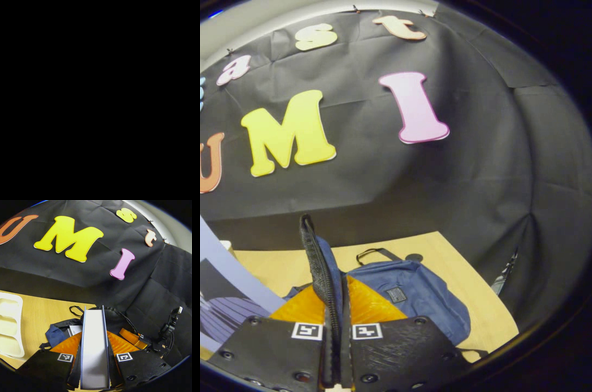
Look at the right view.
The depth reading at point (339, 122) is 55 centimetres.
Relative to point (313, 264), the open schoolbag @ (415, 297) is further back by 21 centimetres.
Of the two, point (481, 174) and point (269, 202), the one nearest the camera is point (269, 202).
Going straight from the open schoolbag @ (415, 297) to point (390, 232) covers 37 centimetres.
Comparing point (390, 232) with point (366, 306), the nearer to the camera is point (366, 306).
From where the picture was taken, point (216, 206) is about 50 centimetres away.
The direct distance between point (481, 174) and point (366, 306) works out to 69 centimetres.
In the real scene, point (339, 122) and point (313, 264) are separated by 57 centimetres, point to point.
